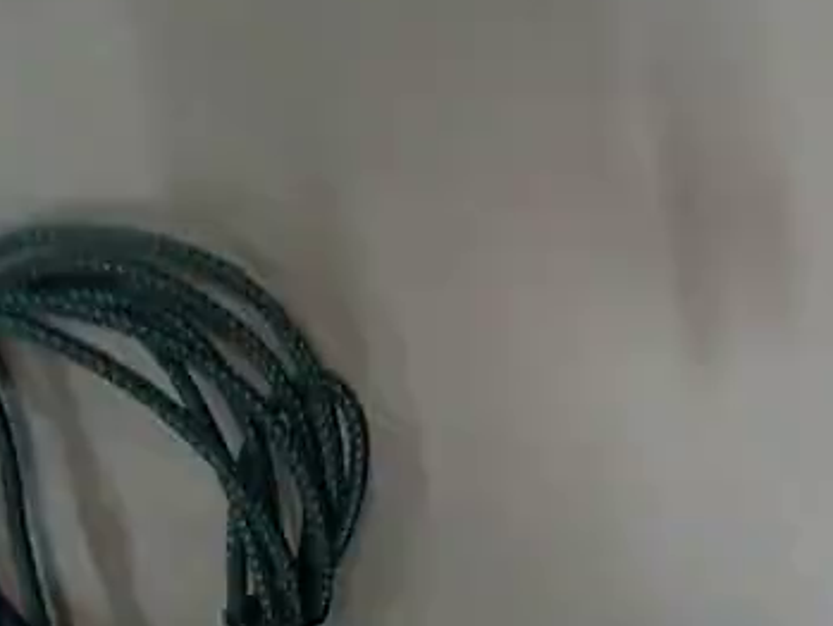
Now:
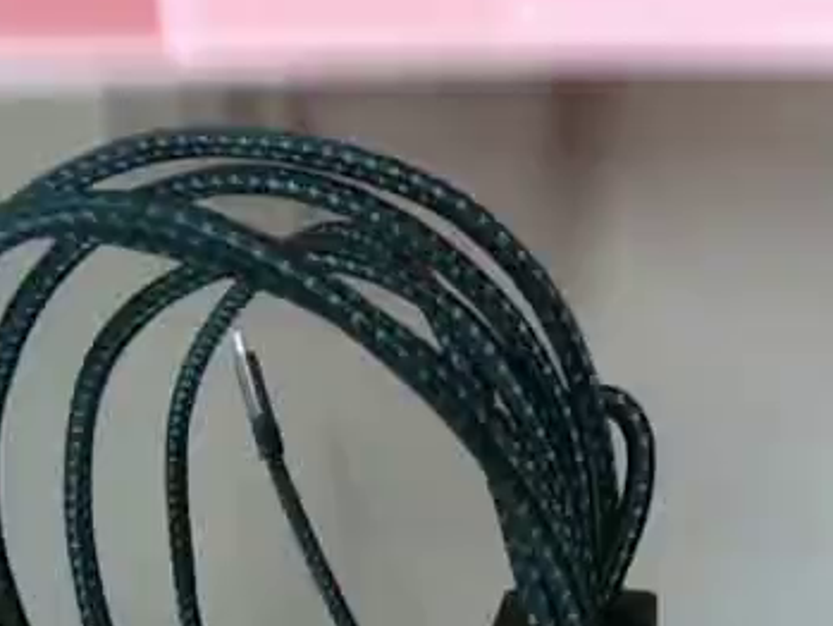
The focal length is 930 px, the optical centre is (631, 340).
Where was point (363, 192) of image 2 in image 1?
moved
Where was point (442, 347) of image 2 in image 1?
moved
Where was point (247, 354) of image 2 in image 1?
out of view
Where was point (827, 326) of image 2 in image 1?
out of view
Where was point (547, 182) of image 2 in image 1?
out of view
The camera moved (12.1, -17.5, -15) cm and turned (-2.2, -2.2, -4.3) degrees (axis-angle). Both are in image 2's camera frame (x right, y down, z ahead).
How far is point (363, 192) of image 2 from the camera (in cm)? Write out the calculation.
Match in image 1: it moved, so can't triangulate
Depth ≈ 15.6 cm
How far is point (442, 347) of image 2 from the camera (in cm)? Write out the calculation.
Match in image 1: it moved, so can't triangulate
Depth ≈ 15.1 cm
